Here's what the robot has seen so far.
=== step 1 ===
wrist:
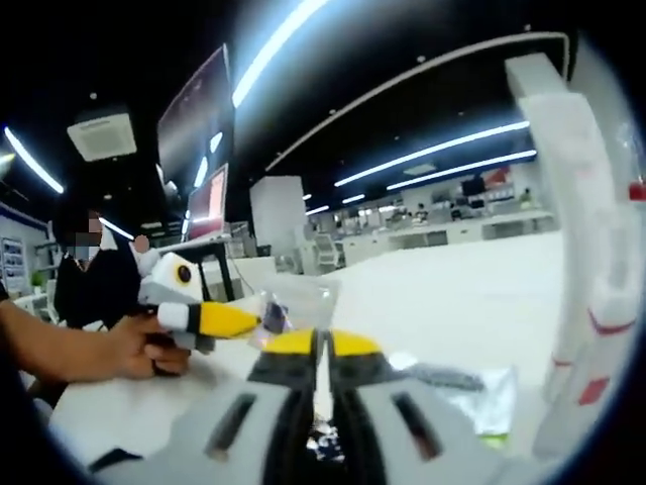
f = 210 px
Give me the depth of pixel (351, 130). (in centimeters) 350 cm, roughly.
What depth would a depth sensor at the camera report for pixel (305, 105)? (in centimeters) Roughly 260 cm from the viewpoint.
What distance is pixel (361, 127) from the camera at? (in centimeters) About 341 cm from the camera.
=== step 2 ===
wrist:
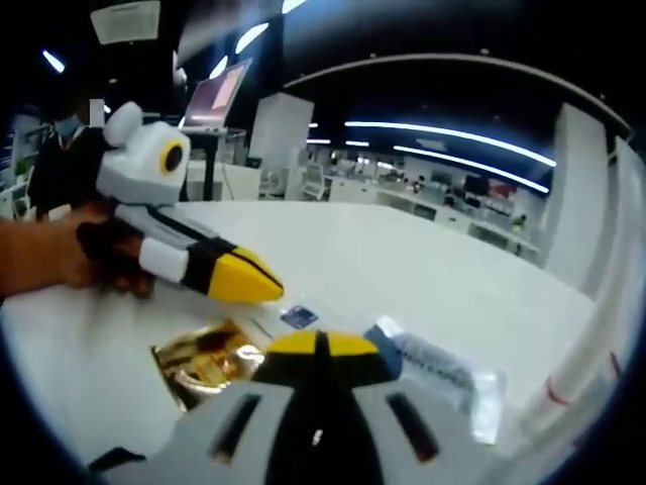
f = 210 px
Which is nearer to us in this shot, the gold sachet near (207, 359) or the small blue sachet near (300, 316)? Pretty sure it's the gold sachet.
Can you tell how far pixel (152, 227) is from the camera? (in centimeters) I'd say 11 cm.
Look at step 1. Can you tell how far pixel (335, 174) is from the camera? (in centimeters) That's 555 cm.
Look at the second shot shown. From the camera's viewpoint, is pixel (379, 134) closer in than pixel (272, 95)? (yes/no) No
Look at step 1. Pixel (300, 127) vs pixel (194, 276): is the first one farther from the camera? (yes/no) Yes
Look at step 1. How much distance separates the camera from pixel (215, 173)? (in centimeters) Estimated at 68 cm.
